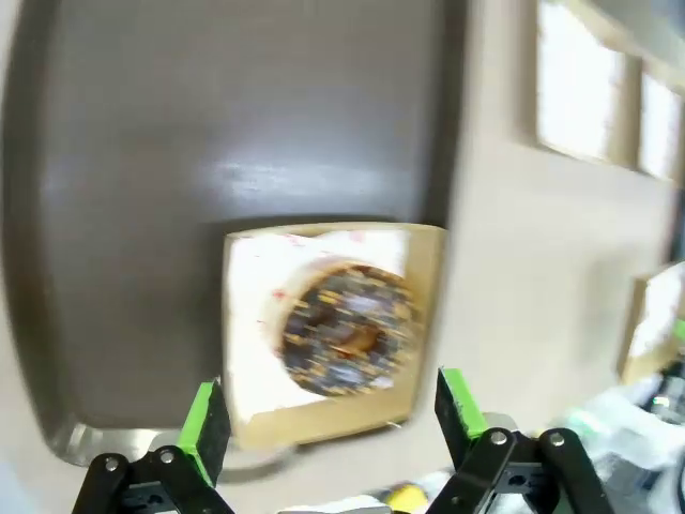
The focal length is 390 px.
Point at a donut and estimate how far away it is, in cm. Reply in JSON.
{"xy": [347, 326], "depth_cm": 23.6}
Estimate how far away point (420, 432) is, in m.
0.339
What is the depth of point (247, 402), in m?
0.245
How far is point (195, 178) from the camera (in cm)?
21.3
